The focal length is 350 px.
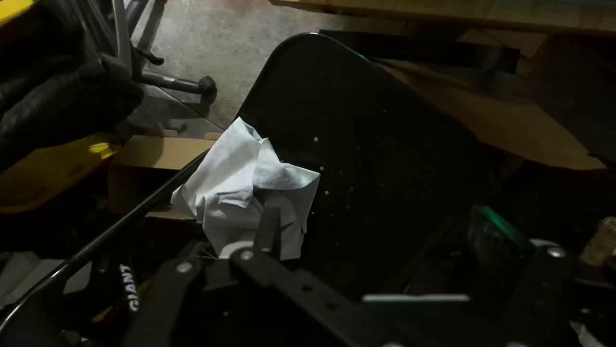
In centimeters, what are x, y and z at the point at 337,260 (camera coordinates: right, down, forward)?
(4.5, 14.3, 60.1)

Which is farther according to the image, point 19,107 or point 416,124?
point 19,107

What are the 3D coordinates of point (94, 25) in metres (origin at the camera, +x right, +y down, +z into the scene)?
(-0.544, -0.379, 0.890)

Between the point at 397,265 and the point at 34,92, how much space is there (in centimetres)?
77.9

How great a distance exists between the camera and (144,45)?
136.3 cm

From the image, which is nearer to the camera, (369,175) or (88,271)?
(369,175)

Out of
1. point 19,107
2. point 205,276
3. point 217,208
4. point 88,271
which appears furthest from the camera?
point 88,271

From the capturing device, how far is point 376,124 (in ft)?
1.794

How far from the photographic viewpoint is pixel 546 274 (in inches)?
3.84

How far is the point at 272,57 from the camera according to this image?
55.8 cm

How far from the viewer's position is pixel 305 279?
0.095 metres

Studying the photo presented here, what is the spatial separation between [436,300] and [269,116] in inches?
19.88

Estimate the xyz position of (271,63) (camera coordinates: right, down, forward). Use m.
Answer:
(-0.062, -0.177, 0.558)

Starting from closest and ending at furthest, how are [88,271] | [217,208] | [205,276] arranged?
[205,276] → [217,208] → [88,271]

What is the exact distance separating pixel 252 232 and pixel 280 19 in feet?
3.203

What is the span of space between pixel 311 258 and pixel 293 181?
0.206 m

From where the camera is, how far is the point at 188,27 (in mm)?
1321

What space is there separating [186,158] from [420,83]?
0.815m

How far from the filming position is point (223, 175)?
511mm

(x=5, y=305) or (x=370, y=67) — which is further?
(x=5, y=305)

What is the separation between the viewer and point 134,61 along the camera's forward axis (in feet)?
3.268

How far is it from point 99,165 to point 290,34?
860 mm

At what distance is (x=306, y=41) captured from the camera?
54.2cm
